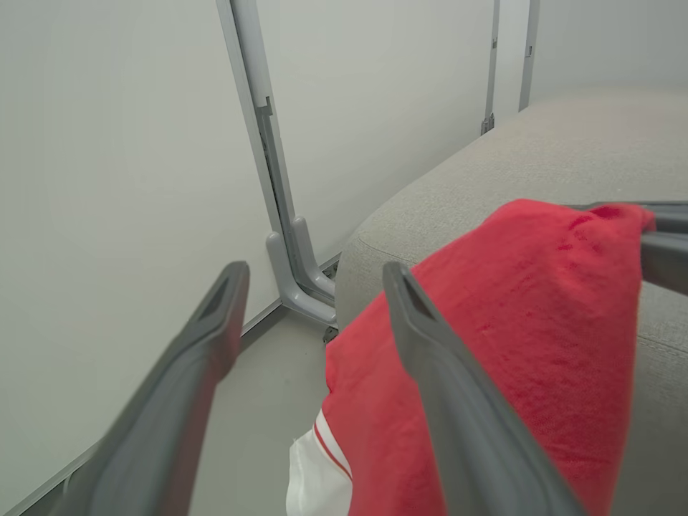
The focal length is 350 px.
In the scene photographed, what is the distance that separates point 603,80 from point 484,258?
1448 millimetres

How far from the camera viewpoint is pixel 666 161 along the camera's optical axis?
49.2cm

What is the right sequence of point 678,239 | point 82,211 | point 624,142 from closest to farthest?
point 678,239, point 82,211, point 624,142

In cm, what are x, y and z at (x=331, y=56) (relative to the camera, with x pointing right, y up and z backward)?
(-2.6, 42.9, -72.8)

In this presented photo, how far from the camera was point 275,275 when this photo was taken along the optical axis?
789 mm

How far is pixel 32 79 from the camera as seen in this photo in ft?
1.236

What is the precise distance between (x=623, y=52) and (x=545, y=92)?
0.275 meters

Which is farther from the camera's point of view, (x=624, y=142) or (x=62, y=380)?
(x=624, y=142)

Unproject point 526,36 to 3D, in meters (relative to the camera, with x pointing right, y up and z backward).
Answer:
(0.676, 0.819, -1.277)

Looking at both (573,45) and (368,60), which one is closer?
(368,60)

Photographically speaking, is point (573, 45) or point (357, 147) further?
point (573, 45)

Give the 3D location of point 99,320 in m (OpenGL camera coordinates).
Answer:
(-0.374, -0.096, -0.514)

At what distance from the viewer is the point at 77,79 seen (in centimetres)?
41.1

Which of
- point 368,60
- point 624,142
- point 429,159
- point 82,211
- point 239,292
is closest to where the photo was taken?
point 239,292

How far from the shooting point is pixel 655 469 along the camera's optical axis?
0.308 metres

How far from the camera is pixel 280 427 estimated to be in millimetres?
635

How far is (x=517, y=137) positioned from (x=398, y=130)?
39.4cm

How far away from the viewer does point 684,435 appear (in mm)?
284

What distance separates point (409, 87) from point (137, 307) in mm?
879

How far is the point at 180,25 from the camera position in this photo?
488 mm

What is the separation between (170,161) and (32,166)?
0.586 ft

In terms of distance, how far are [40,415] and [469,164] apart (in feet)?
2.550

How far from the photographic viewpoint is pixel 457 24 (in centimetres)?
108.0
